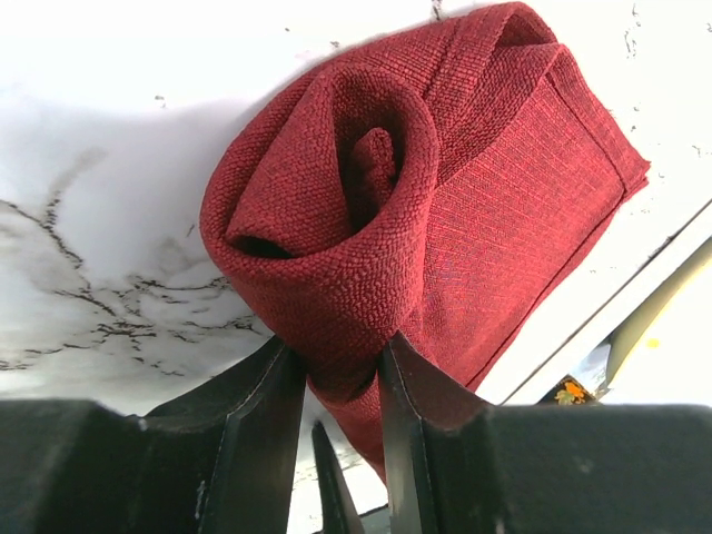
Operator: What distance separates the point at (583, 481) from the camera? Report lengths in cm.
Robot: 3.0cm.
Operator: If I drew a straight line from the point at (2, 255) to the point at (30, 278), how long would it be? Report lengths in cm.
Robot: 0.7cm.
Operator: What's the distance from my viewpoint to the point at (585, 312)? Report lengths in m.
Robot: 0.343m.
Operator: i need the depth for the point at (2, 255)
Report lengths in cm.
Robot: 8.5cm.
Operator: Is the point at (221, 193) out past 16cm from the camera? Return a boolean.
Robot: False
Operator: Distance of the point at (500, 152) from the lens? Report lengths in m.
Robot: 0.149m.
